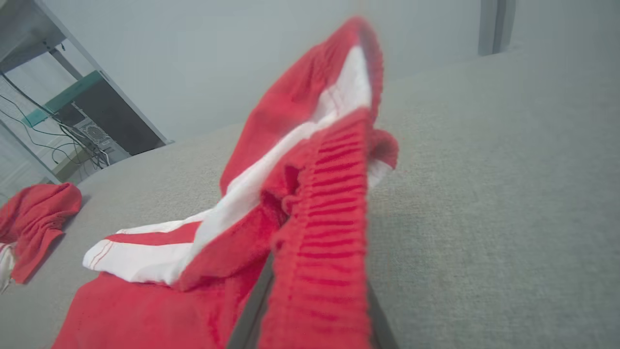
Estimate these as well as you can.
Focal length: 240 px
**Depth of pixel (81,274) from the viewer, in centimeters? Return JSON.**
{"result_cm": 24.5}

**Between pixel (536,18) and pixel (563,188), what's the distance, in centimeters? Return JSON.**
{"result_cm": 54.6}

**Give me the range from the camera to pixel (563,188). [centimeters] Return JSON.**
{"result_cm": 13.5}

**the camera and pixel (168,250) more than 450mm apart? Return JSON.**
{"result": false}

